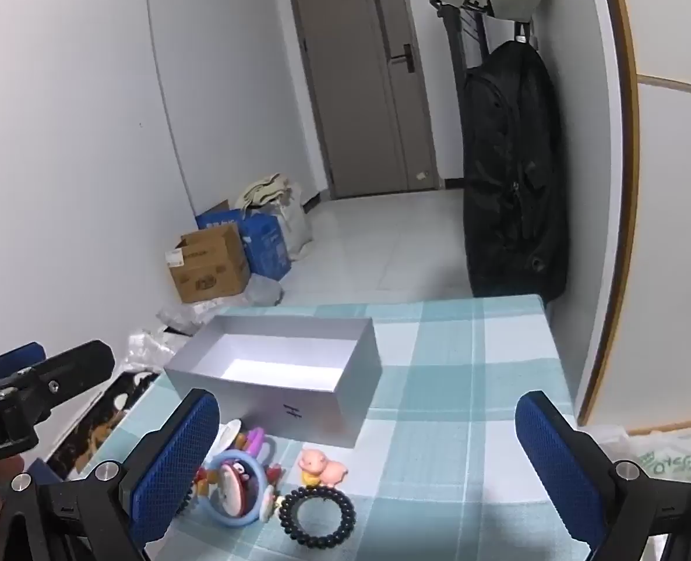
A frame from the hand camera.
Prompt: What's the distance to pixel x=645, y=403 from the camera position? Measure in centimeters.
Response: 40 cm

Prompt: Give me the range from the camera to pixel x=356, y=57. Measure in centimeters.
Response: 219 cm

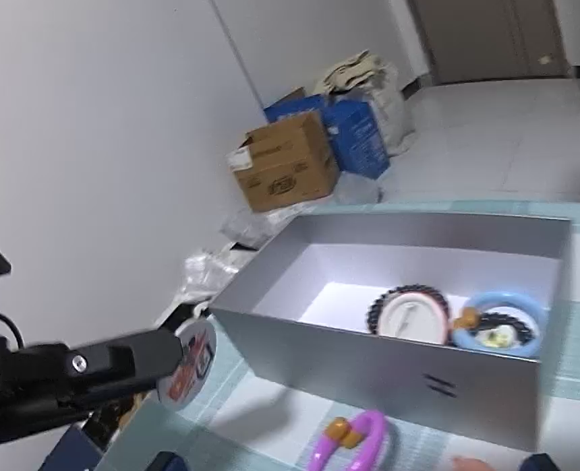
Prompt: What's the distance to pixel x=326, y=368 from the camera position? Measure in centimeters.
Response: 20 cm

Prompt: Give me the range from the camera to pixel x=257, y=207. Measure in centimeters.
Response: 129 cm

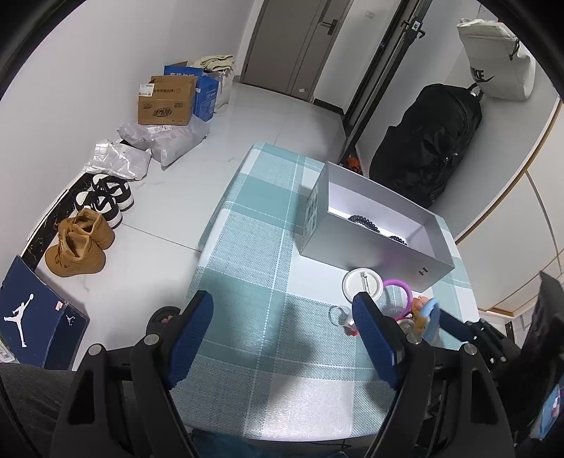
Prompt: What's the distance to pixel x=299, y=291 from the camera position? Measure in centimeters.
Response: 19 cm

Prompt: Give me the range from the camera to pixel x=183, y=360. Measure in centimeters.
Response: 7 cm

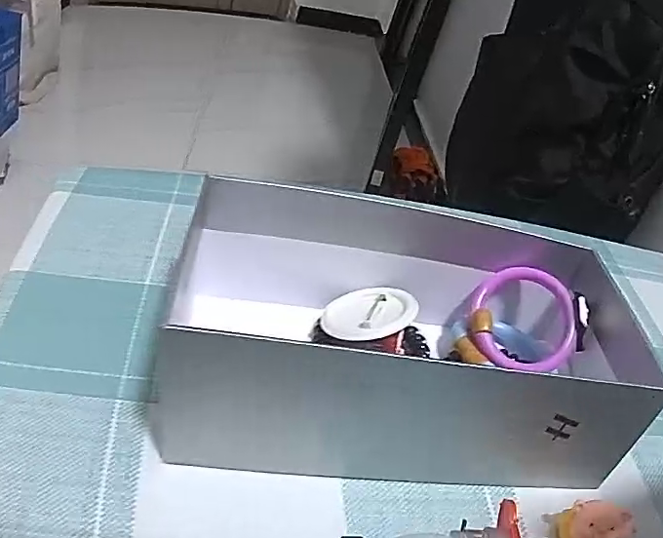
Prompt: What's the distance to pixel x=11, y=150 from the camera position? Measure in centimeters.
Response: 118 cm

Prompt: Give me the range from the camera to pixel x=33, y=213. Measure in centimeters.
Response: 102 cm

